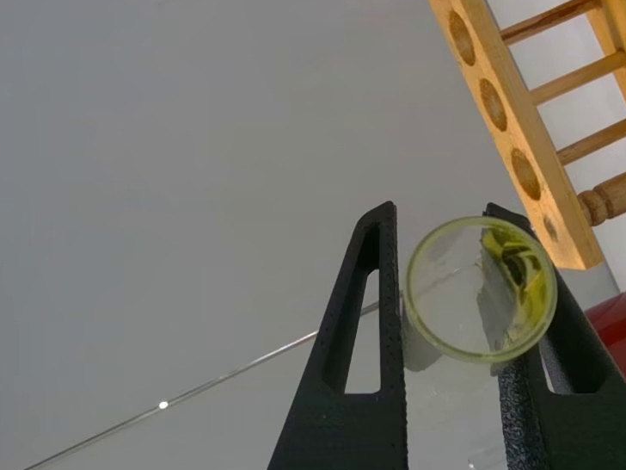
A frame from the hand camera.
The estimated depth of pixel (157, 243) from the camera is 17.1 inches.
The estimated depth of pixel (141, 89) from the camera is 16.9 inches.
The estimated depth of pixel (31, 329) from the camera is 17.4 inches.
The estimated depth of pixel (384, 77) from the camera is 16.4 inches.
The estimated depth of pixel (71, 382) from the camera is 17.4 inches.
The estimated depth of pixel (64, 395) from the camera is 17.5 inches.
